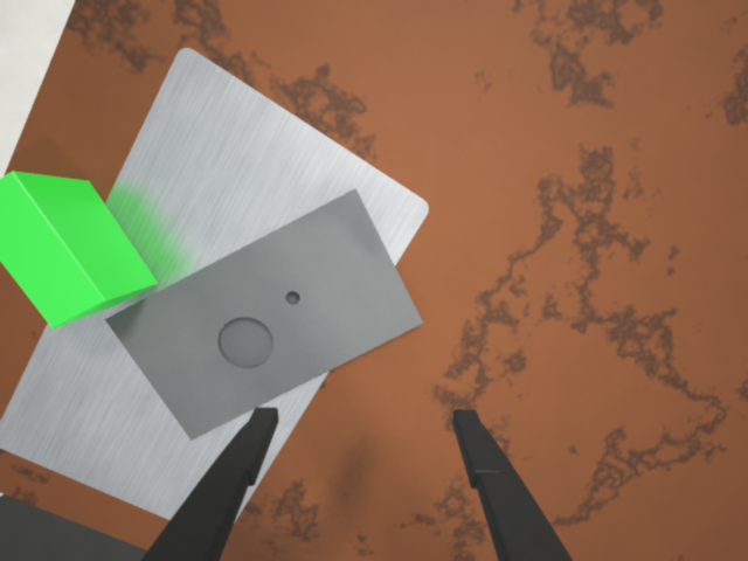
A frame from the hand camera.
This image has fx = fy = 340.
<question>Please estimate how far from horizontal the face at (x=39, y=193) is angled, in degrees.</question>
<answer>90</answer>
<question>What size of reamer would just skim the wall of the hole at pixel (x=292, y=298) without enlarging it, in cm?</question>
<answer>1.1</answer>
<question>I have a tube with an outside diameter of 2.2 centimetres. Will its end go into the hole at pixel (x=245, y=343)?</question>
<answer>Yes.</answer>
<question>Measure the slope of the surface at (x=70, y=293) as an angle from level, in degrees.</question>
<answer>0</answer>
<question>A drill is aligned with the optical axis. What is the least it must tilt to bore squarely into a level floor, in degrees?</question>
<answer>11</answer>
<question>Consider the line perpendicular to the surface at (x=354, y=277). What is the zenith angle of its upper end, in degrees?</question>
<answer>0</answer>
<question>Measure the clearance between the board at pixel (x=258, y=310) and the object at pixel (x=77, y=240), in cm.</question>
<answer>0.6</answer>
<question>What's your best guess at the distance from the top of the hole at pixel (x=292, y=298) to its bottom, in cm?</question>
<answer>0.7</answer>
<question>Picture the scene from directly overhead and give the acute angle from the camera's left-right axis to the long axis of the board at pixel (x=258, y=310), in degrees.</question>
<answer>27</answer>
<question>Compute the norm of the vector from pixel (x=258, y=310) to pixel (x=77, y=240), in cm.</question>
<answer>12.0</answer>
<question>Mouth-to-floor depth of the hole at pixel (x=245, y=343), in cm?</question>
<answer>0.6</answer>
